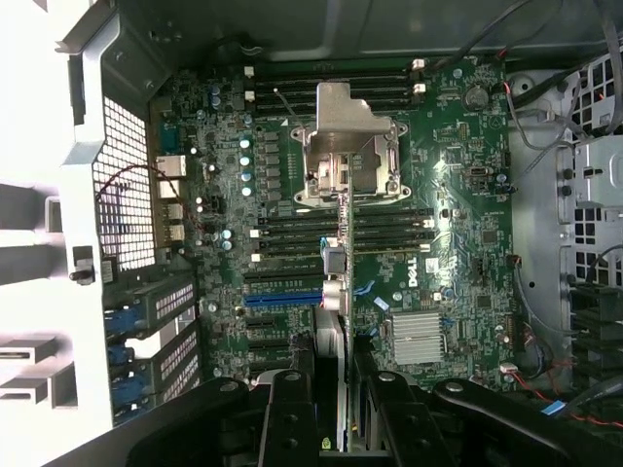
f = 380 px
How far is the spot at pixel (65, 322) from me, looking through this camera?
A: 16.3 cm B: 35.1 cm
B

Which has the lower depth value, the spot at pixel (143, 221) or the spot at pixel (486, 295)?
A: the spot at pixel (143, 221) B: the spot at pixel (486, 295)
A

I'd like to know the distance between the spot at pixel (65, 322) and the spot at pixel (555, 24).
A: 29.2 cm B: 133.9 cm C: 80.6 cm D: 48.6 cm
D

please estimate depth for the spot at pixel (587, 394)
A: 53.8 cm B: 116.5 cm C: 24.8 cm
C

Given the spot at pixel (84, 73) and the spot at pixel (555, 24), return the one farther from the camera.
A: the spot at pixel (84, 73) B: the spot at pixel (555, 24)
B

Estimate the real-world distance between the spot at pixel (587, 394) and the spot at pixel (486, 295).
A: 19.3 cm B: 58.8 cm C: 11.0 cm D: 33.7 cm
C

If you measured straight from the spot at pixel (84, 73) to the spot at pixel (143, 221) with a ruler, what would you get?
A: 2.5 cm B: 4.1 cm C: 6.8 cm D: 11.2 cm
D

